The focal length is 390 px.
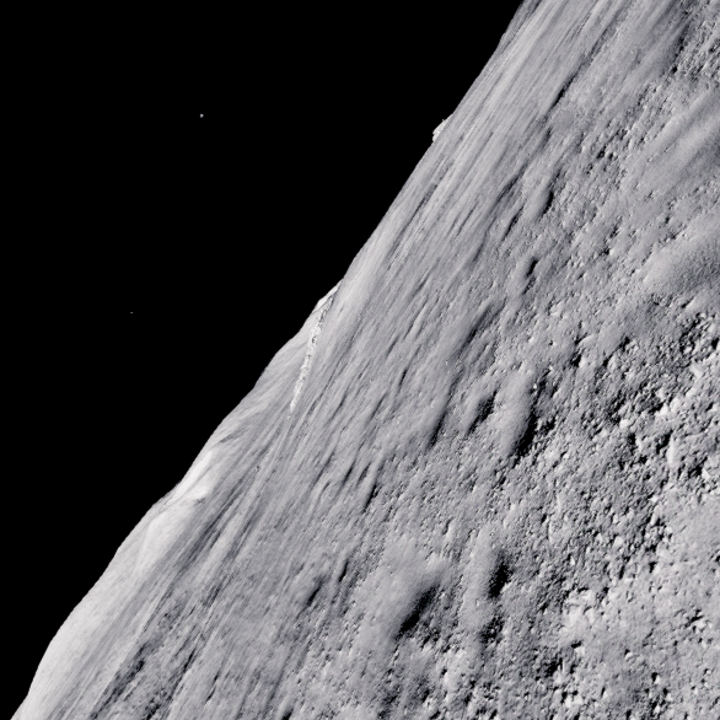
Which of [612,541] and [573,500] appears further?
[573,500]

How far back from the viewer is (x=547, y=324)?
4.59 meters

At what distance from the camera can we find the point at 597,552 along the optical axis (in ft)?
8.92

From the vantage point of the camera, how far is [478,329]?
21.0 feet

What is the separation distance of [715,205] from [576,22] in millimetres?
11046

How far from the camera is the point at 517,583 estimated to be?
3.23 meters

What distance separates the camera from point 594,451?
10.3 ft

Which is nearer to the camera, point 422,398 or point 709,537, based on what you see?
point 709,537

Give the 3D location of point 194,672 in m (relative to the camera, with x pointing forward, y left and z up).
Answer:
(16.47, 6.86, -13.02)

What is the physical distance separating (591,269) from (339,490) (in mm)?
7312

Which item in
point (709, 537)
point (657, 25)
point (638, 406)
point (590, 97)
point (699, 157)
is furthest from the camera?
point (590, 97)

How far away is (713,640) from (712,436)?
3.60 feet

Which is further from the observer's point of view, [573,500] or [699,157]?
[699,157]

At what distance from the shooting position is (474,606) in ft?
11.7

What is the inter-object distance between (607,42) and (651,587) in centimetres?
944

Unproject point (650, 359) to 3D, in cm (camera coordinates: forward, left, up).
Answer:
(305, -227, 1)

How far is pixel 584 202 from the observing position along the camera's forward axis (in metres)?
5.18

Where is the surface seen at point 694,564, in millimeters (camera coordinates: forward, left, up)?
(2163, -1855, -1131)

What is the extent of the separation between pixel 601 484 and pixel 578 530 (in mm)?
384

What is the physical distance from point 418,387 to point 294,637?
5377mm

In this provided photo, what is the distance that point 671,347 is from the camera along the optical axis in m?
2.93

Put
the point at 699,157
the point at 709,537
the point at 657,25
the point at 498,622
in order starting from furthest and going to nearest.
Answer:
the point at 657,25
the point at 699,157
the point at 498,622
the point at 709,537

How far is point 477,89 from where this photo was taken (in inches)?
1100
